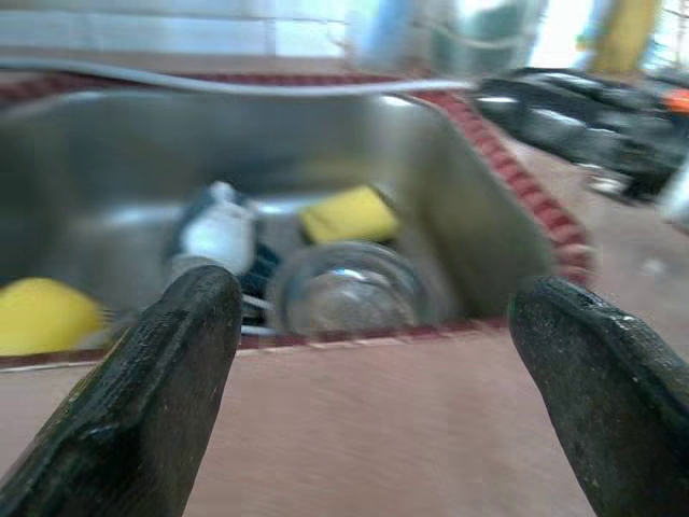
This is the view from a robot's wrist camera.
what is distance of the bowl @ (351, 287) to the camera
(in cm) 44.0 centimeters.
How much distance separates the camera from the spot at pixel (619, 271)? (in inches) 9.2 inches.
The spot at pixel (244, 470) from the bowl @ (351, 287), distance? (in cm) 30.3 centimeters.
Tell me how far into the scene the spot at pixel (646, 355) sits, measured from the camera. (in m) 0.066 meters.
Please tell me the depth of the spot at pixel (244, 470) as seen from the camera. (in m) 0.142 meters.
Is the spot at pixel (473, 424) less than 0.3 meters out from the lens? Yep.
